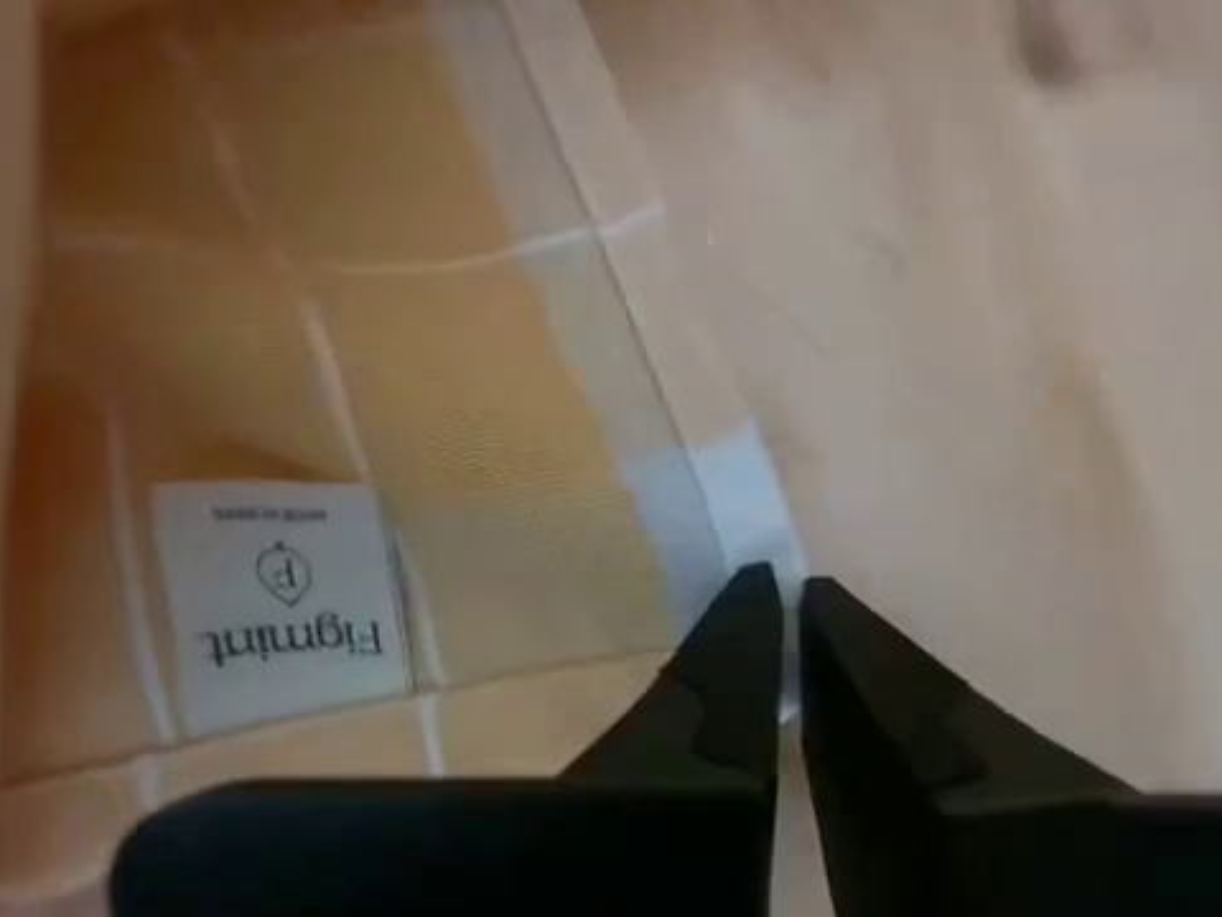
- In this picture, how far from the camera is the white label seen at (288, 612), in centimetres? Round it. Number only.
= 10
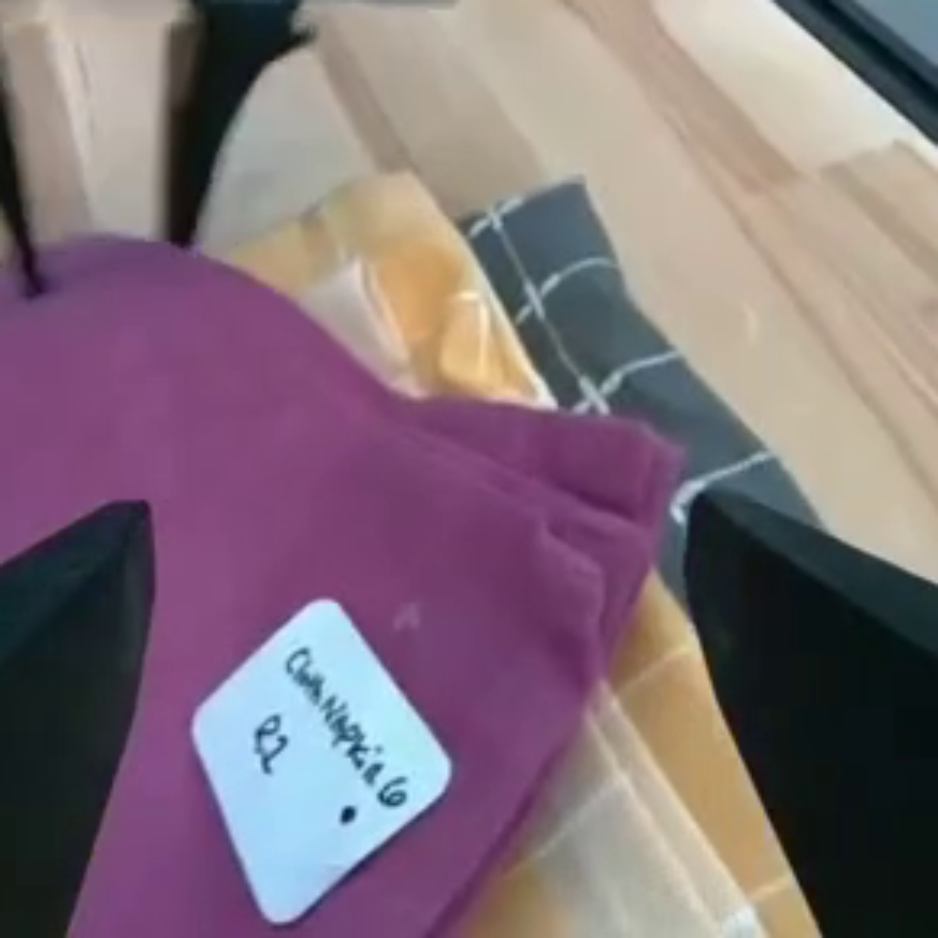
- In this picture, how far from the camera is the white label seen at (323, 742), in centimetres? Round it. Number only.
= 20
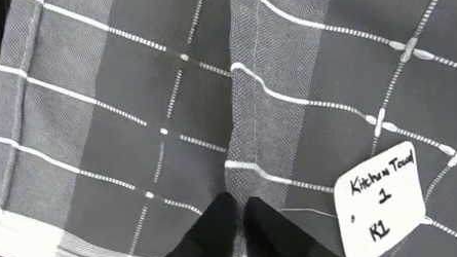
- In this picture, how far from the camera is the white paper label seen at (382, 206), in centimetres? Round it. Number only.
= 15
